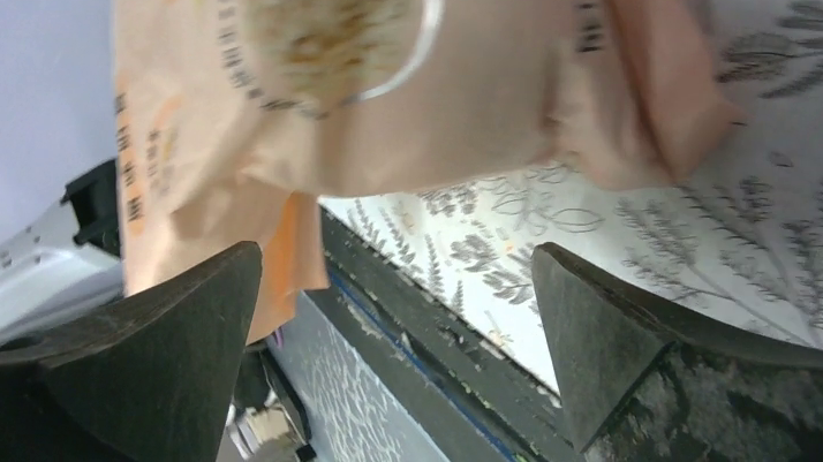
distance gripper fingertips→the bag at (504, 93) (centimeters)? Just the number.
Answer:
6.0
